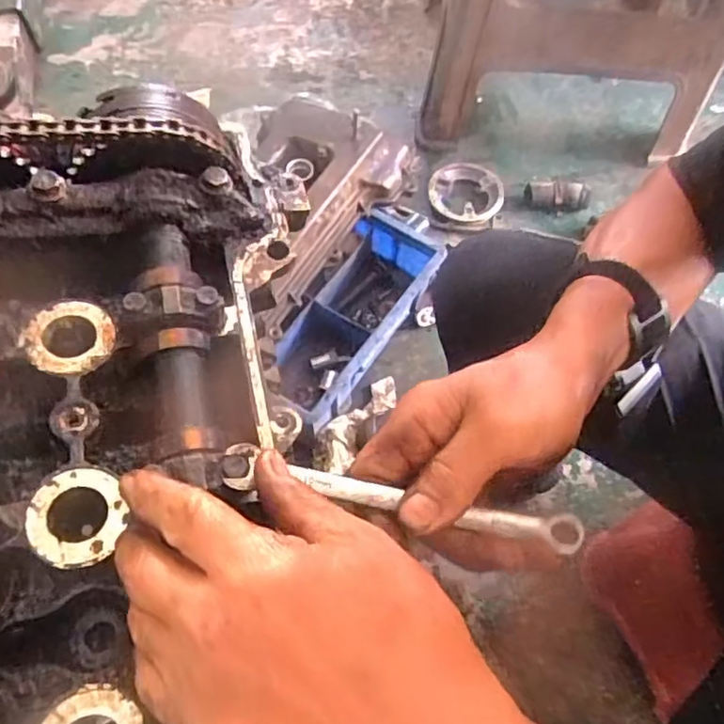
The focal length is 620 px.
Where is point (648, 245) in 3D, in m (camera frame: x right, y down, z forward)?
(0.166, -0.067, 0.362)

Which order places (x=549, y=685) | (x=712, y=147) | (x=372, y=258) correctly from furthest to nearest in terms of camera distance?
1. (x=372, y=258)
2. (x=549, y=685)
3. (x=712, y=147)

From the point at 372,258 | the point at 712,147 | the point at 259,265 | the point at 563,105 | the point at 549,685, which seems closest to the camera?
the point at 259,265

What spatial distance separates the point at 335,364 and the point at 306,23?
0.728 metres

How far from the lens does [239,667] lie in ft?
0.620

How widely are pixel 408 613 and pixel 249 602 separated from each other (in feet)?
0.170

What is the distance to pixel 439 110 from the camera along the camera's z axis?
40.30 inches

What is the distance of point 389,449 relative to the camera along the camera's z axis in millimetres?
271

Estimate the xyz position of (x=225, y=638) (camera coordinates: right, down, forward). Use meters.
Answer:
(-0.042, 0.084, 0.189)

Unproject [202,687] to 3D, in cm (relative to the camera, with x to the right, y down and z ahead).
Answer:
(-4.9, 10.1, 19.3)

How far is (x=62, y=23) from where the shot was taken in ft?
3.856

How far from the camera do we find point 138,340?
30.6 cm

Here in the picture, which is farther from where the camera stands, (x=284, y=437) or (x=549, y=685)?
(x=549, y=685)

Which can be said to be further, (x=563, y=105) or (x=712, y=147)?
(x=563, y=105)

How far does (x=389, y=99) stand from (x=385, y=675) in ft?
3.593

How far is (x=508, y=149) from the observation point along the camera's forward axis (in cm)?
109.3

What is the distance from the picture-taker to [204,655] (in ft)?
0.629

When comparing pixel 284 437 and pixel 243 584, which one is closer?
pixel 243 584

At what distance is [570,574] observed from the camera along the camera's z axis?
29.80 inches

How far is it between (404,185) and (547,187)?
257mm

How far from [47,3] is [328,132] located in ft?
2.586

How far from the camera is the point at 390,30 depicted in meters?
1.187

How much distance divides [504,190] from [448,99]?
175mm
